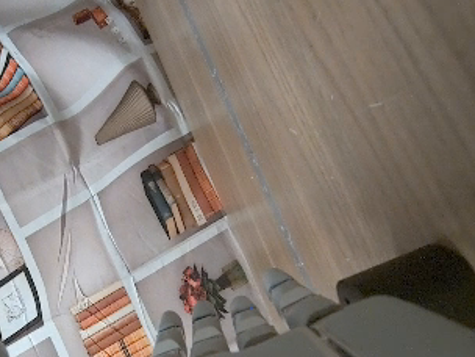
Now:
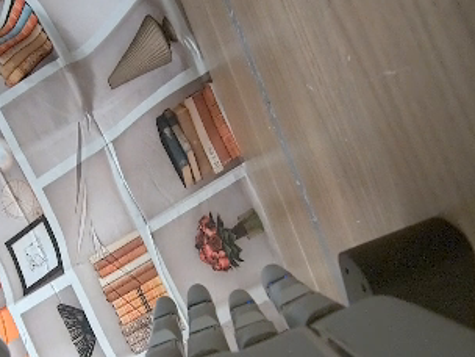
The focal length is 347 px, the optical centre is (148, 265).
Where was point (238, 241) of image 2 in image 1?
[222, 292]
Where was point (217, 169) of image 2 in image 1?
[201, 222]
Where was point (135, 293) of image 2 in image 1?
[117, 346]
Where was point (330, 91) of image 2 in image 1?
[314, 132]
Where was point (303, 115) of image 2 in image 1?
[287, 159]
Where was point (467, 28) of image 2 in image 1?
[454, 50]
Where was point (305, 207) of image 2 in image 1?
[290, 252]
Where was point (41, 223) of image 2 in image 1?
[22, 273]
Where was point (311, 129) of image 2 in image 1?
[295, 172]
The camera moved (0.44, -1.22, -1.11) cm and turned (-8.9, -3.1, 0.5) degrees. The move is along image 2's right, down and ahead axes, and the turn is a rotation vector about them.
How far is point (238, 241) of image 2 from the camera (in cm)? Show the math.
Same point in image 1: (222, 292)
Lens distortion: small
Without the rotation = (222, 292) rotated by (8.9, 3.1, -0.5) degrees = (242, 237)
Shift in x = 242 − 238 = 4 px, too small to triangulate
Depth ≈ 59.0 cm
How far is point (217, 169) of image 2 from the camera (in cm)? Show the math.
Same point in image 1: (201, 222)
Lens distortion: small, but non-square pixels can throw off triangulation
Depth ≈ 58.9 cm
